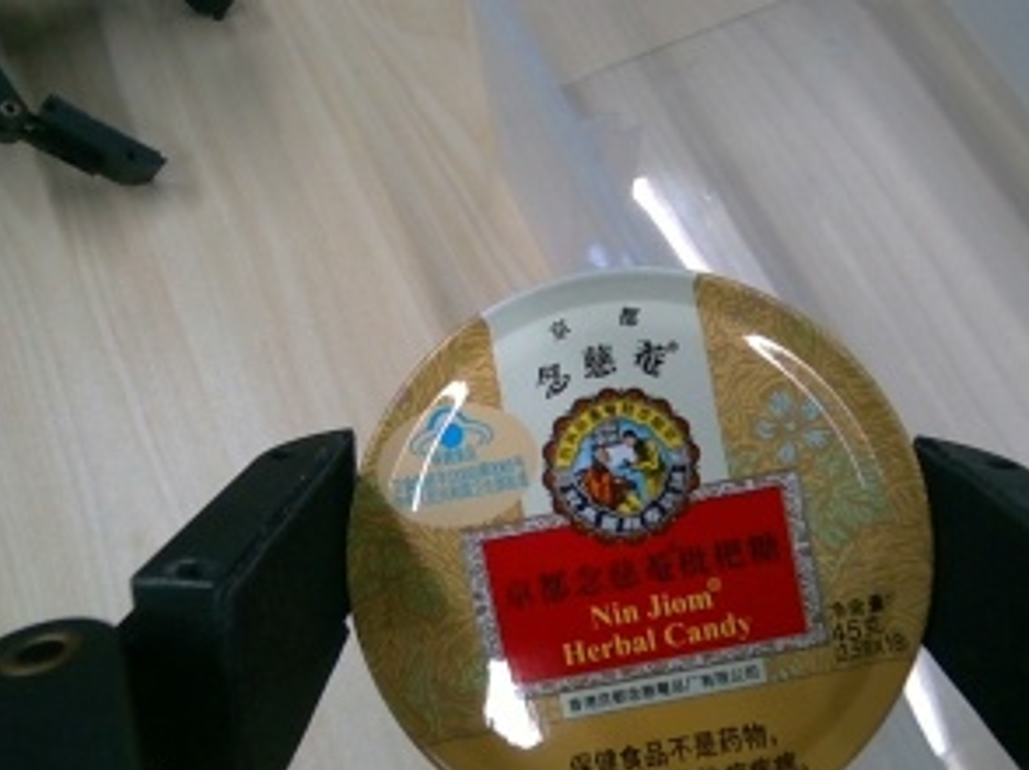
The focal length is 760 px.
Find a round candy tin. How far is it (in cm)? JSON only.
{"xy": [638, 565], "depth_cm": 7.8}
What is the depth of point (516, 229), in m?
0.291
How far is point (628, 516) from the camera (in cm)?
7.8
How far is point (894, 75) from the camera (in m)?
0.311
